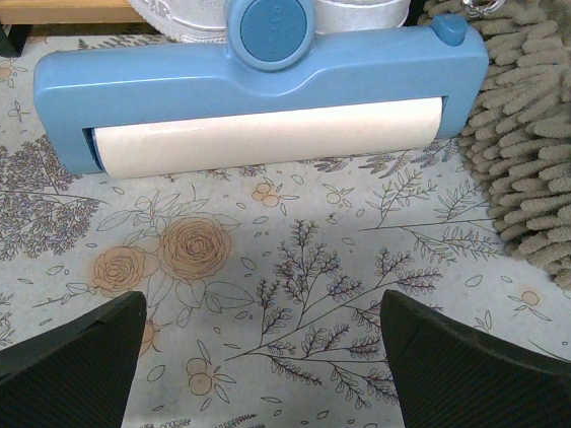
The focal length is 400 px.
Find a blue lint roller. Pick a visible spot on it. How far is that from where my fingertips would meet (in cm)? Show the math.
Where the fingertips would meet: at (261, 297), depth ≈ 14.9 cm
Blue lint roller: at (282, 93), depth ≈ 19.2 cm
Forward = object depth - fingertip depth = 19.2 - 14.9 = 4.3 cm
Right of the fingertips ≈ 1.0 cm
Down from the fingertips ≈ -9.4 cm
Total distance = sqrt(forward^2 + right^2 + down^2) = sqrt(4.3^2 + 1.0^2 + (-9.4)^2) = 10.4 cm
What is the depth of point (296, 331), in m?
0.19
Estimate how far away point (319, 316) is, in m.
0.20
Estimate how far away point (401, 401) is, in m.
0.13
